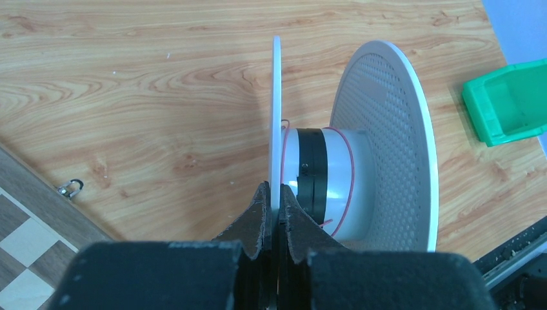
### Compare the depth of pixel (182,97) and pixel (302,134). Which is farther?
Pixel (182,97) is the farther one.

### Judge whether pixel (33,83) lies more than 100 mm away from the camera. Write 1 for yes and 0 for no.
1

### Does the camera see pixel (513,17) from a shorter distance than pixel (364,201)? Write 1 for yes and 0 for no.
0

### Range to pixel (188,113)? In mm, please. A rough figure will do.
Somewhere near 337 mm.

### Distance from pixel (182,97) to pixel (33,83)? In mm, please. A rough figure will do.
Roughly 147 mm.

### In this picture, how far from the camera is pixel (50,97)? In mm, please. A rough figure will do.
Roughly 290 mm from the viewpoint.

### Kindly provide the distance between pixel (50,97) and pixel (364,201). In mm, please. A rough figure will do.
Just about 328 mm.

